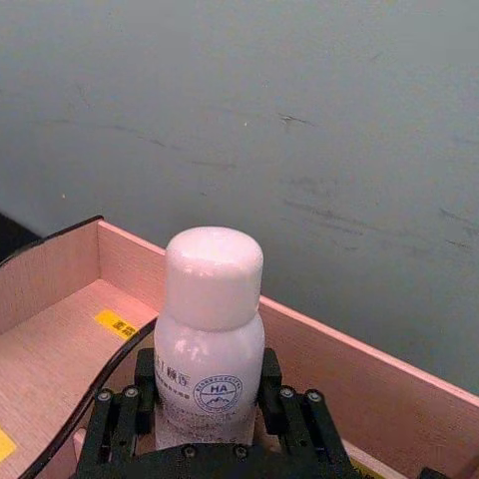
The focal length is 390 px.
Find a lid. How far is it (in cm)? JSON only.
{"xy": [214, 261], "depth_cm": 12.0}
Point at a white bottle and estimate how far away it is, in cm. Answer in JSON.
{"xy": [209, 328], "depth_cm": 12.6}
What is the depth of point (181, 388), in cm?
13.4
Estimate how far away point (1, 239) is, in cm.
53.8
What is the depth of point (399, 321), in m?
0.275
